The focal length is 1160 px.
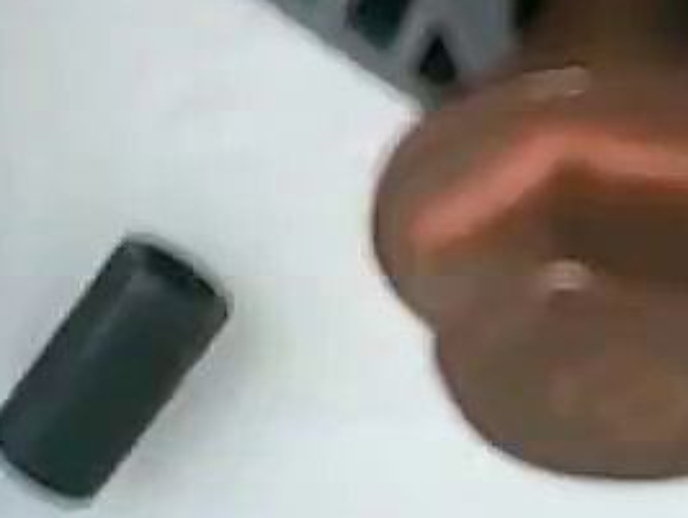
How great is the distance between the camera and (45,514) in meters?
0.333

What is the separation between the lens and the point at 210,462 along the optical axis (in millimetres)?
343

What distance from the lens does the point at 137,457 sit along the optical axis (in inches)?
13.48

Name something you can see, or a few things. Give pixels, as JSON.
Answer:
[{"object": "bolt", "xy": [622, 269]}]

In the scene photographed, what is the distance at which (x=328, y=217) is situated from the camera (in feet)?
1.185
